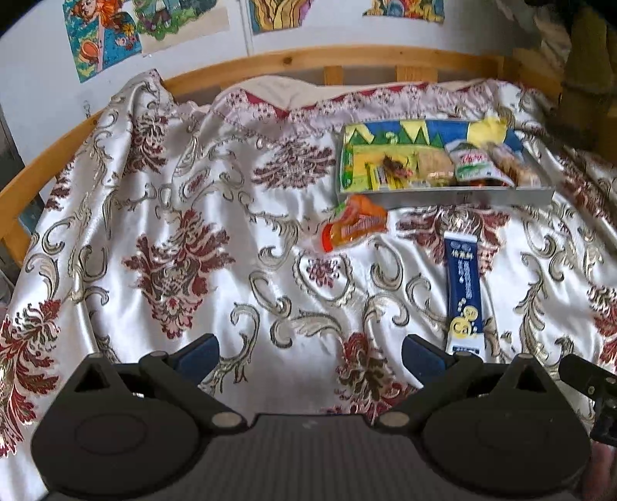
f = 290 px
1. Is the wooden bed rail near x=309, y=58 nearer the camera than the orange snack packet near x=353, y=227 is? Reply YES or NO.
NO
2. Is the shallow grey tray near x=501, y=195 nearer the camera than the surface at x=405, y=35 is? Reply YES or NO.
YES
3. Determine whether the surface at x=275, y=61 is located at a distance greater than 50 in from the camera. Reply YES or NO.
NO
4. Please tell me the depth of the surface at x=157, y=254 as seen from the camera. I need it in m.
0.344 m from the camera.
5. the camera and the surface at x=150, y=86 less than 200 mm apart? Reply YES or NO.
NO
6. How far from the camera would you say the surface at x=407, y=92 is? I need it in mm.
It's about 549 mm away.
